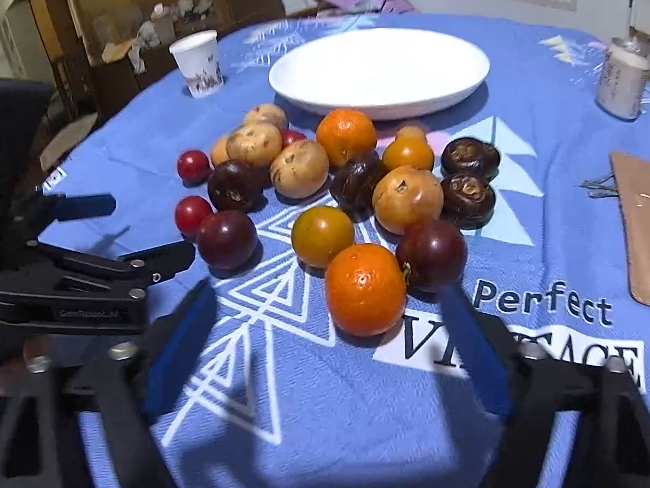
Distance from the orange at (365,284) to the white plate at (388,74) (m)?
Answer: about 0.316 metres
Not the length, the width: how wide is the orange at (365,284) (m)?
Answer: about 0.038 metres
